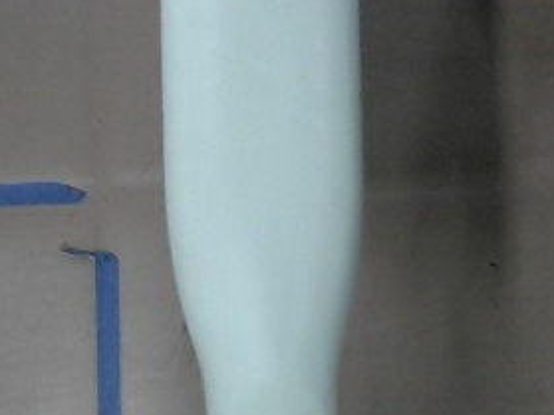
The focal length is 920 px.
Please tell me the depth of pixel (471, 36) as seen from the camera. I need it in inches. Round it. The depth is 16 inches.
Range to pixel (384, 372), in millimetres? Its depth is about 378 millimetres.
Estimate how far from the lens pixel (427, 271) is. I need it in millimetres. 384 millimetres.
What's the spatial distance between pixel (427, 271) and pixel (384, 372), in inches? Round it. It's about 2 inches.
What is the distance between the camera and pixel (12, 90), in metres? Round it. 0.40 metres.
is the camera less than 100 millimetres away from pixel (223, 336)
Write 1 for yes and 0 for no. 0
